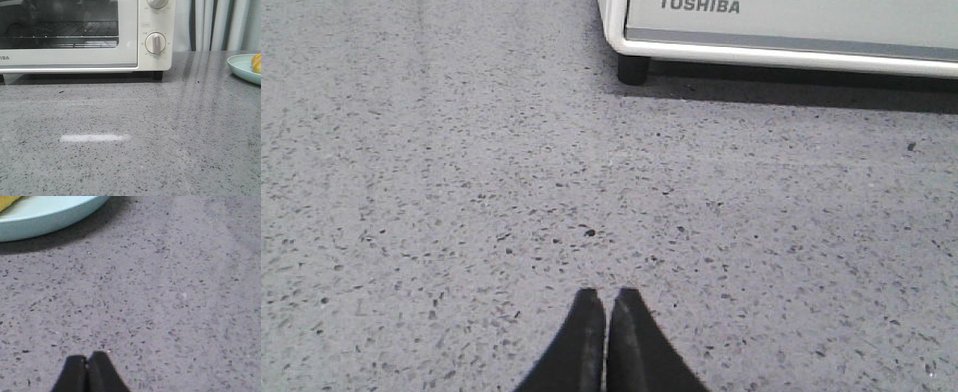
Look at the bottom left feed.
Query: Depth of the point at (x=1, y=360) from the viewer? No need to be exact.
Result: 7 in
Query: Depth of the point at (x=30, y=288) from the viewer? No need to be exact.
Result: 8 in
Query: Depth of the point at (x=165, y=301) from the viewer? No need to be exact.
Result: 8 in
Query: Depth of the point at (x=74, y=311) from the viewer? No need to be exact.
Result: 8 in
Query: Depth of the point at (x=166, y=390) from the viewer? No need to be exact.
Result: 7 in
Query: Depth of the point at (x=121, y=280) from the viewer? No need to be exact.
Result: 9 in
